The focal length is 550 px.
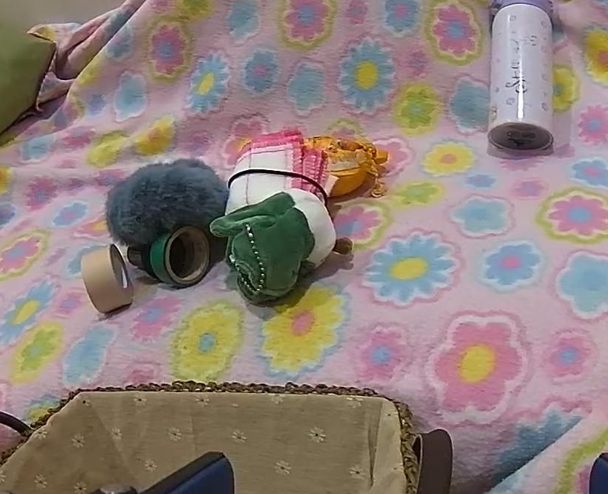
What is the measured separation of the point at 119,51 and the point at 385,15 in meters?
0.34

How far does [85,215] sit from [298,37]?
0.989ft

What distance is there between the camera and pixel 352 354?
1.081 ft

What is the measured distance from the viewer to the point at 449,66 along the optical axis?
546mm

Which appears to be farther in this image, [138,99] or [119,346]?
[138,99]

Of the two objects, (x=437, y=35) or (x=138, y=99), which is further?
(x=138, y=99)

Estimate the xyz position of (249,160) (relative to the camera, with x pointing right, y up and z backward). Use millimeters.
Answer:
(-45, 71, -449)

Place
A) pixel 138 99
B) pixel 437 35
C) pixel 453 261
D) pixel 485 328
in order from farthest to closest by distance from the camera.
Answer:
pixel 138 99 > pixel 437 35 > pixel 453 261 > pixel 485 328

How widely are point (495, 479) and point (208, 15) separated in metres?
0.58

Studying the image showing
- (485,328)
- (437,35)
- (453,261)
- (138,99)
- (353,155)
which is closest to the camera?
(485,328)

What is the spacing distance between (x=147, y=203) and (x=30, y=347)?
15.4 centimetres

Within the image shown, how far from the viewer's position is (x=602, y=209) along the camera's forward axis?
0.39 metres

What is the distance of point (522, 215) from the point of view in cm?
41.0

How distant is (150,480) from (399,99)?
43.7cm

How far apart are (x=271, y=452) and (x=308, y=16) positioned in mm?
467

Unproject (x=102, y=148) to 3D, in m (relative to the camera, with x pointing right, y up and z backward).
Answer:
(-0.255, 0.127, -0.657)

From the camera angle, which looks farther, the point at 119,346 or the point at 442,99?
the point at 442,99

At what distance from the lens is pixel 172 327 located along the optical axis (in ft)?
1.24

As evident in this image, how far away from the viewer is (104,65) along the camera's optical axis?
0.67 m

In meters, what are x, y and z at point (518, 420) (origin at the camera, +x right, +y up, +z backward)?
(0.113, -0.092, -0.270)

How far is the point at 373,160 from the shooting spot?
0.50 meters

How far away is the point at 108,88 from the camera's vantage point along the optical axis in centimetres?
68.8

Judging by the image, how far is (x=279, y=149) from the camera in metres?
0.45
